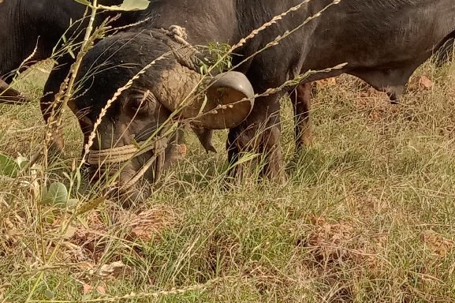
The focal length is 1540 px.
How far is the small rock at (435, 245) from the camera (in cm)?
670.5
